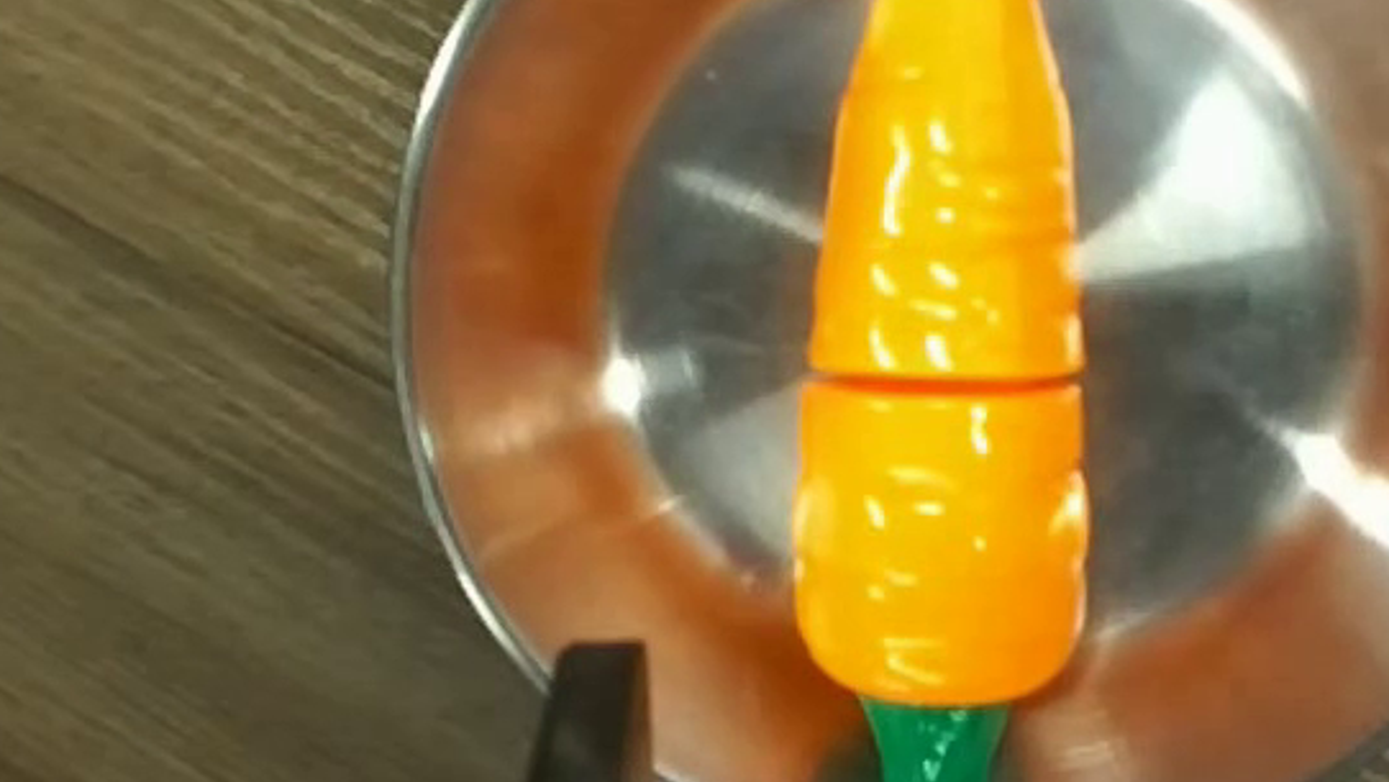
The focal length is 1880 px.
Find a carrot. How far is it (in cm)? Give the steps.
Location: (941, 401)
Endpoints: (813, 337), (1080, 337)
Size in pixels = 1080 - 813 = 267 px
True size ≈ 2.9 cm
Depth = focal length · true size / size in pixels = 1880 · 2.9 / 267 = 20.4 cm
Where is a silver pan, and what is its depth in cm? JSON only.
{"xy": [1328, 132], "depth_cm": 22.5}
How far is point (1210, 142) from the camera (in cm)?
22.7
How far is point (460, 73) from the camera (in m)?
0.213
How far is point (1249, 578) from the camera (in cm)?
23.4
